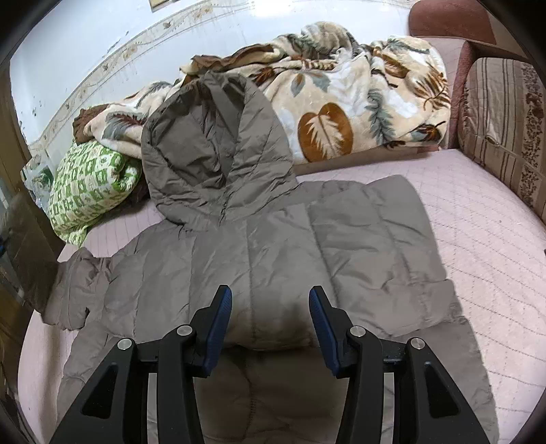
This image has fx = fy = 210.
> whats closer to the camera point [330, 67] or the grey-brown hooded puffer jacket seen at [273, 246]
the grey-brown hooded puffer jacket seen at [273, 246]
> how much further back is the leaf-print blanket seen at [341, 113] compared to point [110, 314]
0.15 m
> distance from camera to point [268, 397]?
0.13 m
